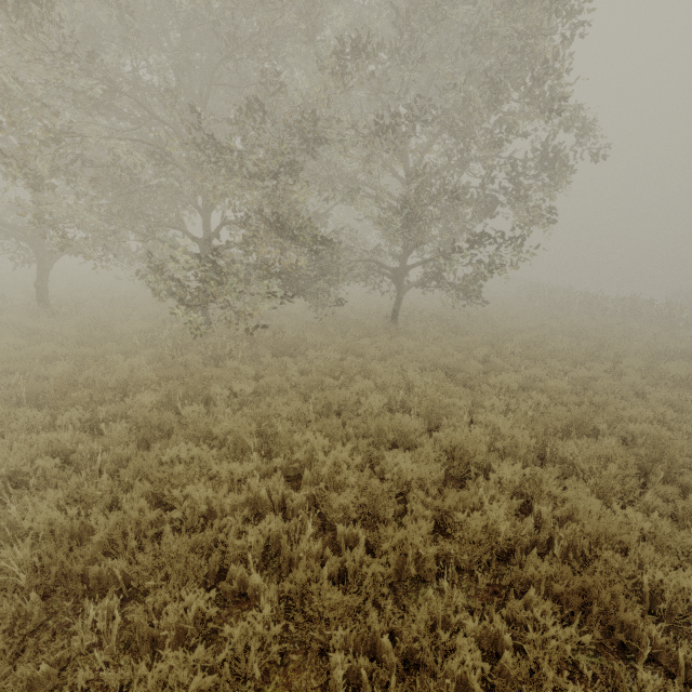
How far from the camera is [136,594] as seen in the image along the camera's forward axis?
10.9 feet

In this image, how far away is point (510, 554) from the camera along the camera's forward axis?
160 inches

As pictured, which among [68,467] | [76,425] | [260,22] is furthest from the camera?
[260,22]

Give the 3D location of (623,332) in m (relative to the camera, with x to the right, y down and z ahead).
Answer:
(13.39, -0.65, 16.70)

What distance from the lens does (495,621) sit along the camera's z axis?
3025 millimetres

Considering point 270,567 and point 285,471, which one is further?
point 285,471

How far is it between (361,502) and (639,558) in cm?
307

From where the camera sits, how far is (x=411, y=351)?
11.7 metres

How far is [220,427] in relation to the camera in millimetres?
5215

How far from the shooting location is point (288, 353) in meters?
10.2

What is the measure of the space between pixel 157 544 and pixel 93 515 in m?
0.82

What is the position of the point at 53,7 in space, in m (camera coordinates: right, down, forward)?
(-4.98, -5.77, 5.89)

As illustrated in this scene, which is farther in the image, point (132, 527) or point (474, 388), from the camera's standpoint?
point (474, 388)

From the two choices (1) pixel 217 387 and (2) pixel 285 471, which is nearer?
(2) pixel 285 471

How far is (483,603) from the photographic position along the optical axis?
11.3 ft

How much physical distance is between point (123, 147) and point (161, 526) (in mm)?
8582

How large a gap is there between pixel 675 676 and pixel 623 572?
76cm

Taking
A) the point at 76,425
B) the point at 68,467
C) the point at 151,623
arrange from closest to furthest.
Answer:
the point at 151,623, the point at 68,467, the point at 76,425

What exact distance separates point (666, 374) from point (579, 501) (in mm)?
8957

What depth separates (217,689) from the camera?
2414mm

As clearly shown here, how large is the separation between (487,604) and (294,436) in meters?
3.10

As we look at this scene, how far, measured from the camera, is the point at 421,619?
2875 millimetres

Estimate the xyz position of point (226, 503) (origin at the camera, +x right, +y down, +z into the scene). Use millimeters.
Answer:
(-1364, 1796, 3949)
